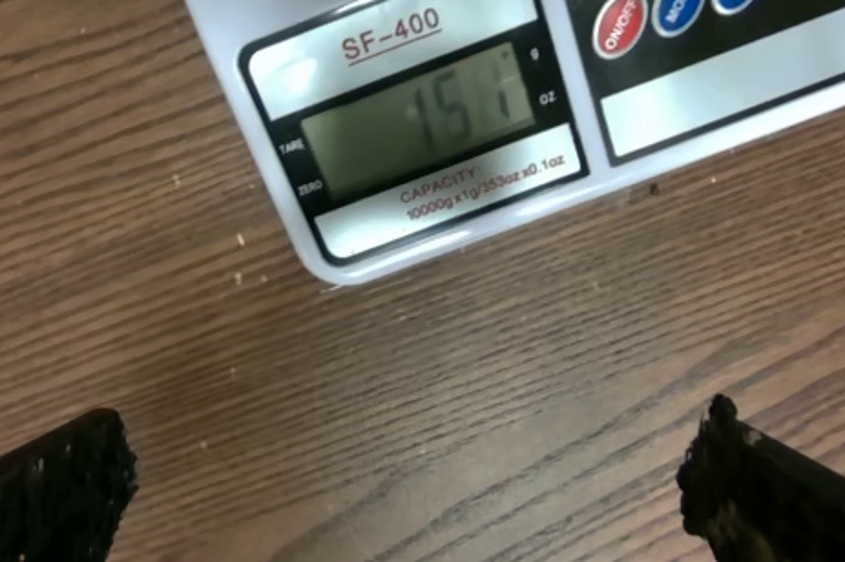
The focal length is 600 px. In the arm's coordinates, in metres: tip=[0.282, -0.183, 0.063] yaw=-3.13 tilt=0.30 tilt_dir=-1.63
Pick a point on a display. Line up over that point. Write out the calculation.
Display: pixel (393, 134)
Going straight down, the gripper lands at: (413, 317)
Error right in the image ≈ -0.005 m
Error up in the image ≈ 0.050 m
Image right, in the arm's axes = (cos(yaw), sin(yaw)) = (cos(-3.13), sin(-3.13)) = (-1.000, -0.012)
Image up, in the arm's axes = (-sin(yaw), cos(yaw)) = (0.012, -1.000)
Move = error right × image right + error up × image up = -0.005 × (-1.000, -0.012) + 0.050 × (0.012, -1.000) = (0.006, -0.050) m
Goal = tip + move = (0.282, -0.183) + (0.006, -0.050) = (0.288, -0.233) m
Distance to move = √(0.006² + (-0.050)²) = 0.050 m
Already lined up (within 0.02 m)? 0.050 ≥ 0.02, so no
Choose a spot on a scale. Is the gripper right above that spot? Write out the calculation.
Scale: pixel (486, 59)
Going straight down, the gripper lands at: (413, 317)
Error right in the image ≈ 0.016 m
Error up in the image ≈ 0.067 m
Image right, in the arm's axes = (cos(yaw), sin(yaw)) = (cos(-3.13), sin(-3.13)) = (-1.000, -0.012)
Image up, in the arm's axes = (-sin(yaw), cos(yaw)) = (0.012, -1.000)
Move = error right × image right + error up × image up = 0.016 × (-1.000, -0.012) + 0.067 × (0.012, -1.000) = (-0.015, -0.067) m
Goal = tip + move = (0.282, -0.183) + (-0.015, -0.067) = (0.267, -0.250) m
Distance to move = √((-0.015)² + (-0.067)²) = 0.069 m
Lined up (within 0.02 m)? 0.069 ≥ 0.02, so no
